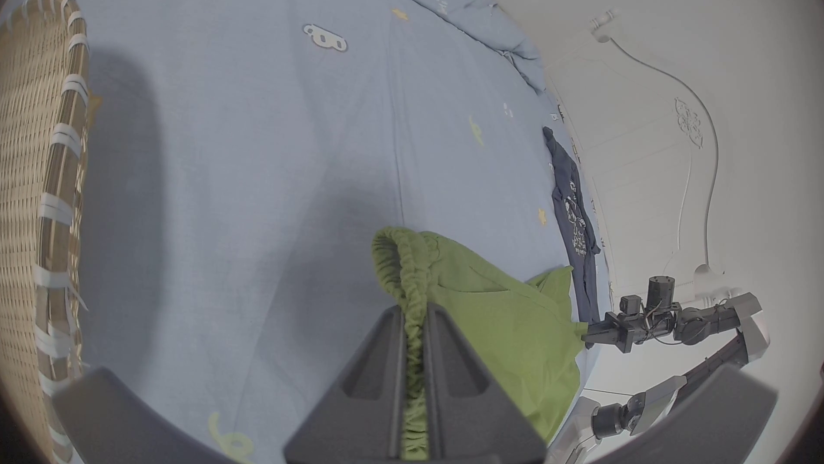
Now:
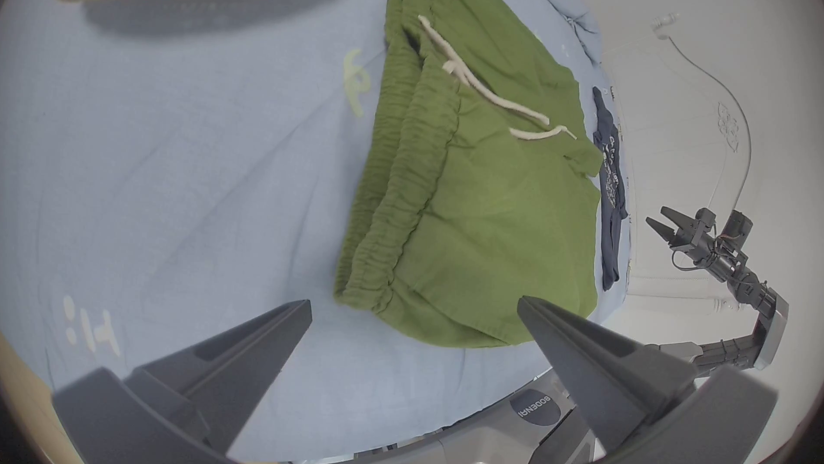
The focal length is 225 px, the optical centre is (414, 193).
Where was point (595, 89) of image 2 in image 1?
[545, 129]
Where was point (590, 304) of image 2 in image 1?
[572, 389]
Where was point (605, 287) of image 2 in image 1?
[588, 346]
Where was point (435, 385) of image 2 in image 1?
out of view
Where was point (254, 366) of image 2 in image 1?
on the gripper
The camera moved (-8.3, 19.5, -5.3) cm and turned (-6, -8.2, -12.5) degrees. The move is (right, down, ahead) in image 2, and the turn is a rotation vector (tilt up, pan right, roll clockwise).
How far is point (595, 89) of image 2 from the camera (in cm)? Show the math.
Match in image 1: (545, 129)
Lens distortion: too large to triangulate
Depth by eye ≈ 58.2 cm
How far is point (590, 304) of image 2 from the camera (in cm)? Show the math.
Match in image 1: (572, 389)
Lens distortion: too large to triangulate
Depth by eye ≈ 34.3 cm
